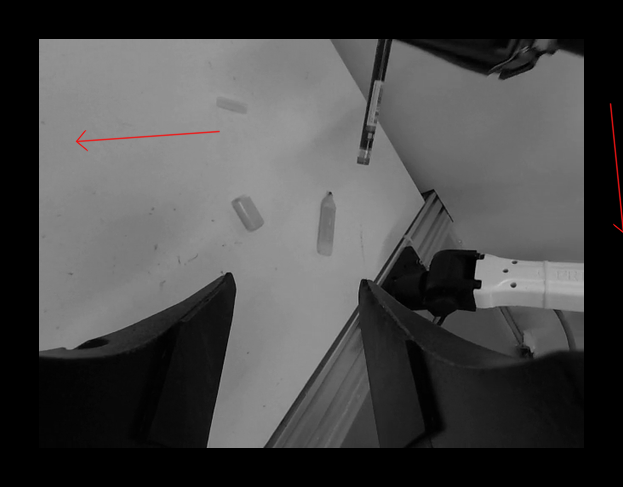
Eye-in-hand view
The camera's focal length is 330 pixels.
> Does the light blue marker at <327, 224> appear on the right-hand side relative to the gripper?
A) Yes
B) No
A)
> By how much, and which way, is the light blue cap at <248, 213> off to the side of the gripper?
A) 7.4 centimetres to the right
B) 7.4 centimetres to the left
B)
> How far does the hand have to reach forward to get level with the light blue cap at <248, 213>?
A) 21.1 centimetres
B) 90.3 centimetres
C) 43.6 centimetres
A)
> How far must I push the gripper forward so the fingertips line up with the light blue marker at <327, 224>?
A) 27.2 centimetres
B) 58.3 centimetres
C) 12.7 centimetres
A)
